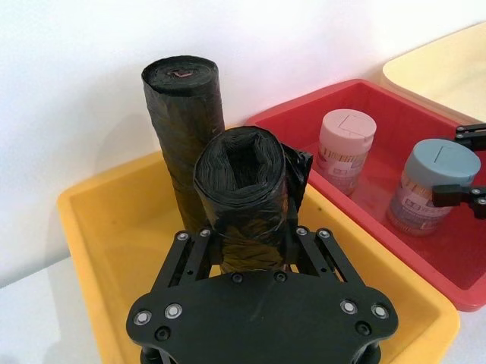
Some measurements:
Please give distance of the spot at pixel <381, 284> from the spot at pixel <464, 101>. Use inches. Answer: Around 16.9 in, point to point.
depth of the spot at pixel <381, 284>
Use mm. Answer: The depth is 202 mm.
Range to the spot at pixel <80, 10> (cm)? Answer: Roughly 17.8 cm.
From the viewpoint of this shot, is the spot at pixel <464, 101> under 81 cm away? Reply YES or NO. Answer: YES
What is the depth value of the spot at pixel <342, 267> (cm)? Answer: 13.4 cm.
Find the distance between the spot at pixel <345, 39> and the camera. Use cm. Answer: It's about 34.4 cm away.
